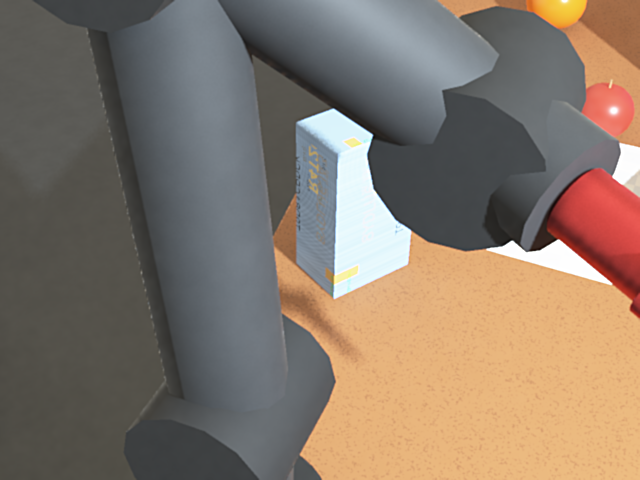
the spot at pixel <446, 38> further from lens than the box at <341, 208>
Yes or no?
no

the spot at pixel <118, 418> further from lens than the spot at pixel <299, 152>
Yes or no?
yes

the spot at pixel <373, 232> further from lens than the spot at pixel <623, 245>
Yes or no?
yes

